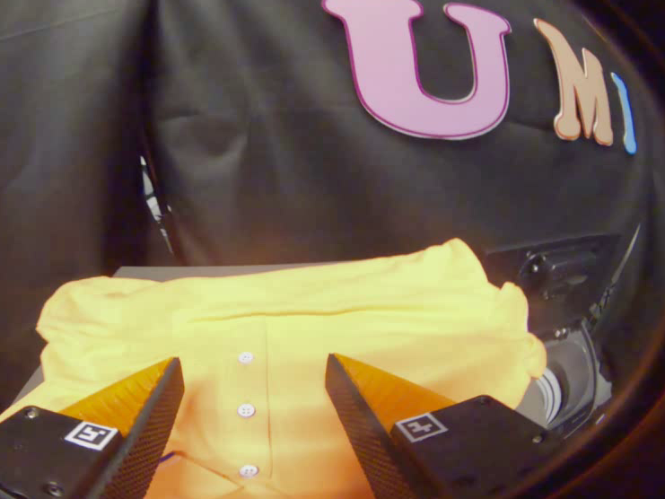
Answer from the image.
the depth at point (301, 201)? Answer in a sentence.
In this image, the depth of point (301, 201) is roughly 474 mm.
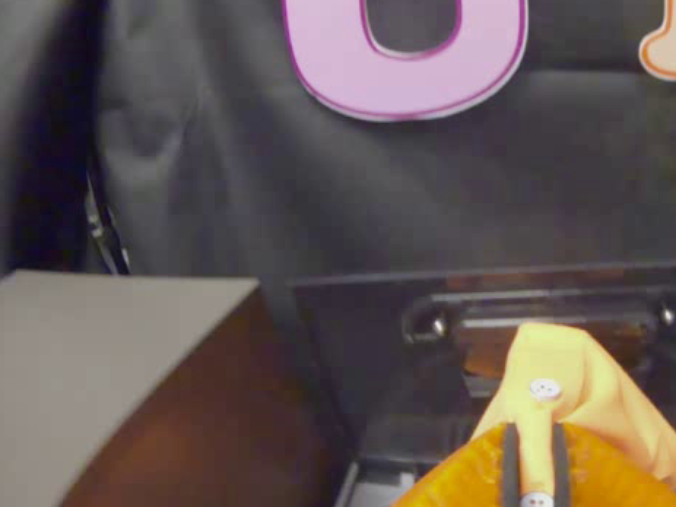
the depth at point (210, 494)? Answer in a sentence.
In this image, the depth of point (210, 494) is roughly 245 mm.
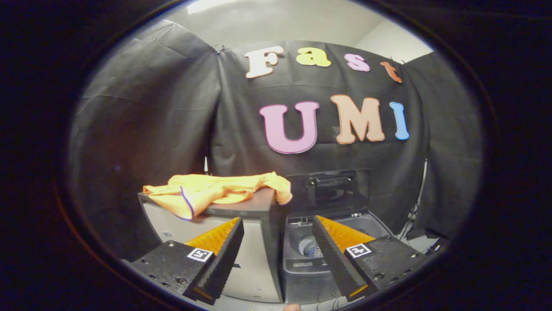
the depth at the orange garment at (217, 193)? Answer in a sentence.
In this image, the depth of the orange garment at (217, 193) is roughly 241 mm.
